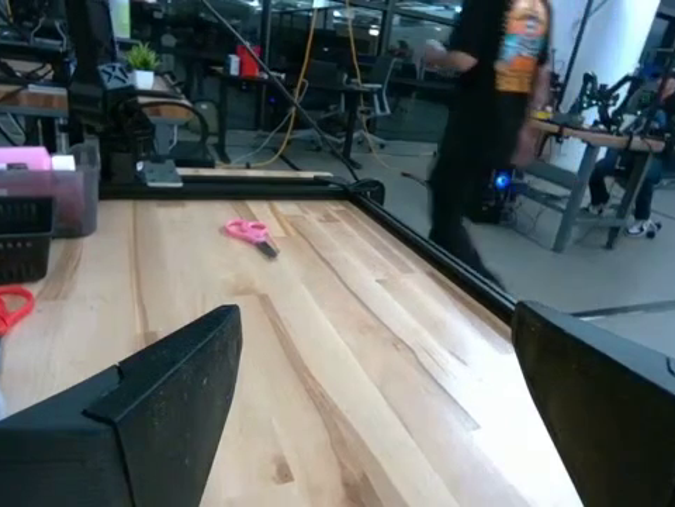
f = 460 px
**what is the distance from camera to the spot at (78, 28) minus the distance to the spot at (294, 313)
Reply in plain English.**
By about 11.6 cm.

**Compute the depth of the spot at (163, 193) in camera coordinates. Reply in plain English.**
The spot at (163, 193) sits about 68.3 cm away.

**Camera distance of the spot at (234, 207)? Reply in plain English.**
I'd estimate 69.8 cm.

